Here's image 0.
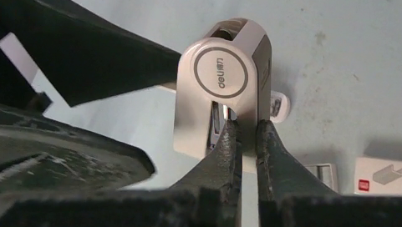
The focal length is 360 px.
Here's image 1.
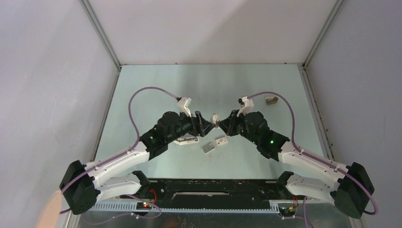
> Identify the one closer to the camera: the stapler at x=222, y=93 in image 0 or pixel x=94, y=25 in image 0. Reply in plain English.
The stapler at x=222, y=93 in image 0 and pixel x=94, y=25 in image 0 differ in depth, and the closer of them is the stapler at x=222, y=93 in image 0.
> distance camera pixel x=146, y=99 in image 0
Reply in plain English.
The photo places pixel x=146, y=99 in image 0 at a depth of 0.480 m.
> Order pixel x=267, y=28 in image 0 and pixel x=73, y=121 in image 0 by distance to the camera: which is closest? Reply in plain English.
Comparing pixel x=267, y=28 in image 0 with pixel x=73, y=121 in image 0, the nearer to the camera is pixel x=267, y=28 in image 0.
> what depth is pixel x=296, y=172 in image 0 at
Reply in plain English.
The photo places pixel x=296, y=172 in image 0 at a depth of 0.090 m.
